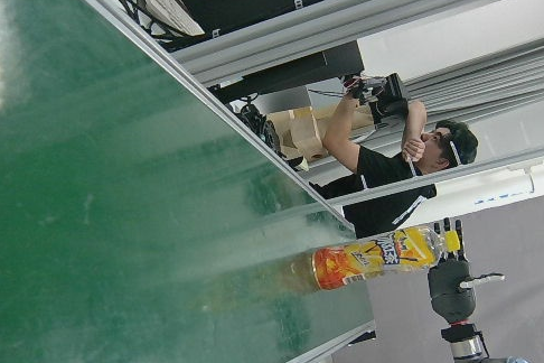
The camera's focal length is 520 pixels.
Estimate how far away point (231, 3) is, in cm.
116.7
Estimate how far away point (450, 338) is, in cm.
130.2
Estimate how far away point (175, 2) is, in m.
1.250
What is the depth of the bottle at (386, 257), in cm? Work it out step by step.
True span: about 6.2 cm
Edge pixels: (381, 234), (389, 271)
Span in pixels = sqrt((389 - 381)^2 + (271 - 234)^2) = 38 px
Distance from the camera = focal length * true span / span in pixels = 520 * 6.2 / 38 = 84.8 cm
